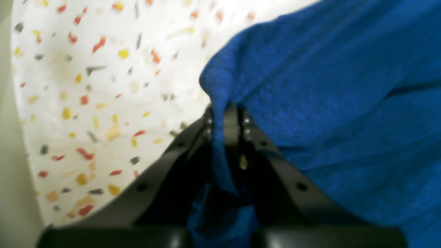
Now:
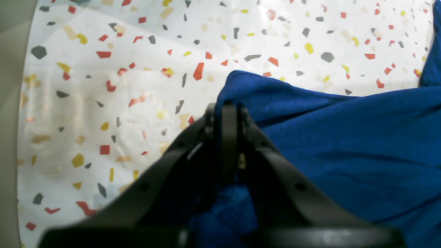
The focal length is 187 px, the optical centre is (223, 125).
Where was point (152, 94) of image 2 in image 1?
[111, 34]
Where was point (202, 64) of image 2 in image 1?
out of view
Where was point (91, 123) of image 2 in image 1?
[68, 77]
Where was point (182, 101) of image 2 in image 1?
[140, 33]
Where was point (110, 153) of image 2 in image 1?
[90, 102]
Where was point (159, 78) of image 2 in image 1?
[114, 14]
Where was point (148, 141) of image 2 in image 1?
[118, 84]
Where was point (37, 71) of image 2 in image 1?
[19, 41]
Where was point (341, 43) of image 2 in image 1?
out of view
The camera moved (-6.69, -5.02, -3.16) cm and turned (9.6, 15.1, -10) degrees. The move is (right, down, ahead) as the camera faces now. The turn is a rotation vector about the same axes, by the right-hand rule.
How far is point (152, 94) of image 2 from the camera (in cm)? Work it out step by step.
In image 1: (111, 34)
Lens distortion: small
Corrected for the turn = (111, 34) rotated by (-9.6, -15.1, 10) degrees = (63, 32)
Shift in x = 63 - 152 = -89 px
Pixels from centre = 63 - 223 = -160 px
Depth = (focal length * move right - pixels from centre * move ahead) / shift = (187 * (-6.69) - (-160) * (-3.16)) / (-89) = (-1251.03 - 505.6) / (-89) = -1756.63 / (-89) = 19.7 cm
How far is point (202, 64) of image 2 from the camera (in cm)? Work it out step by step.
In image 1: out of view, so can't triangulate
Depth by eye: about 20.6 cm
